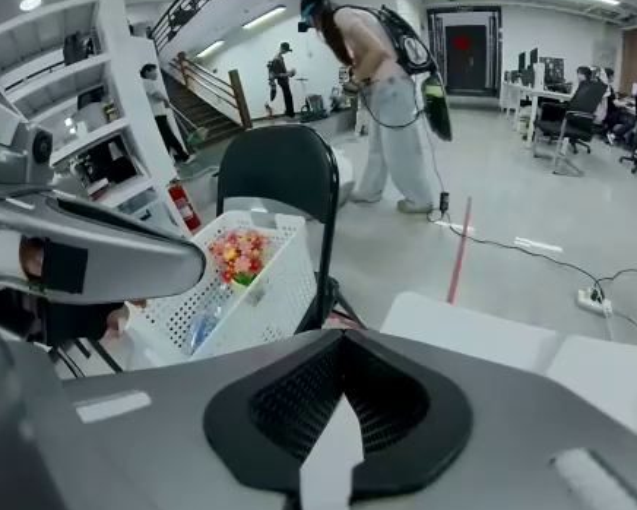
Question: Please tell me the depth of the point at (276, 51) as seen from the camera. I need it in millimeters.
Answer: In this image, the depth of the point at (276, 51) is roughly 3566mm.

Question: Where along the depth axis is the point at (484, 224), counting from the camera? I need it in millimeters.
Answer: In camera coordinates, the point at (484, 224) has a depth of 1155mm.

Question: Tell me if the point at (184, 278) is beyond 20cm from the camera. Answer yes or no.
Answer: no

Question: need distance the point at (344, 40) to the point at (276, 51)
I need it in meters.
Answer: The real-world distance between the point at (344, 40) and the point at (276, 51) is approximately 4.306m.

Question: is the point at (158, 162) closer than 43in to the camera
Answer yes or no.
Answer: no

